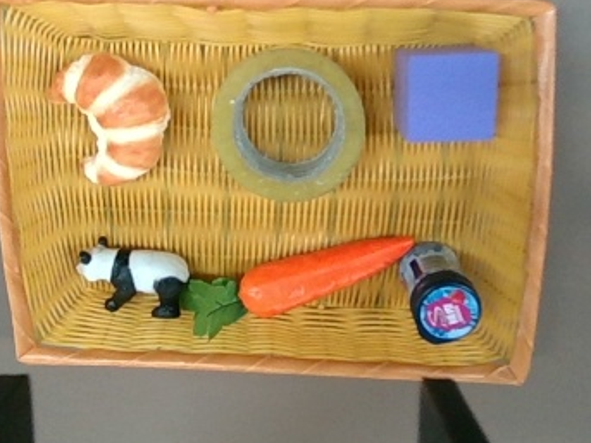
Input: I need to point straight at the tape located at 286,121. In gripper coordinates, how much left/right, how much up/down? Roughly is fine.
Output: 3cm to the right and 7cm up.
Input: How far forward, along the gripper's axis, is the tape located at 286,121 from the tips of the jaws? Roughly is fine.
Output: 37cm.
